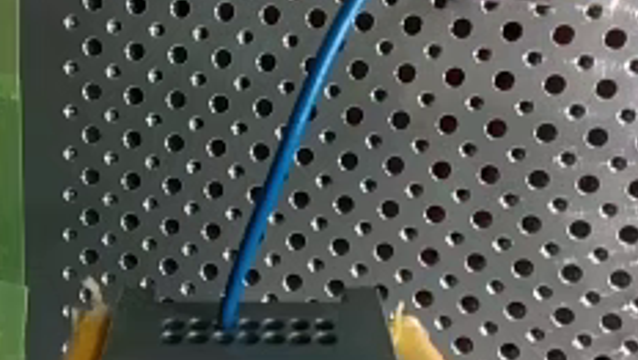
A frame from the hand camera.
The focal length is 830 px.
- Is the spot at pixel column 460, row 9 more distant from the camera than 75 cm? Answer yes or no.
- No.
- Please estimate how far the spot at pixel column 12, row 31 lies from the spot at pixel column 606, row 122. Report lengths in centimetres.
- My estimate is 26.2 cm.
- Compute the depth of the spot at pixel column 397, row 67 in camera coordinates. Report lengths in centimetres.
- Approximately 36.1 cm.
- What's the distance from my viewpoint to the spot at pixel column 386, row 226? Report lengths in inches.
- The depth is 14.8 in.
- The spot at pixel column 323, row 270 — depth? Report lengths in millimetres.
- Roughly 383 mm from the viewpoint.
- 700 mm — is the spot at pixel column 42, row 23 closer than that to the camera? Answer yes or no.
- Yes.
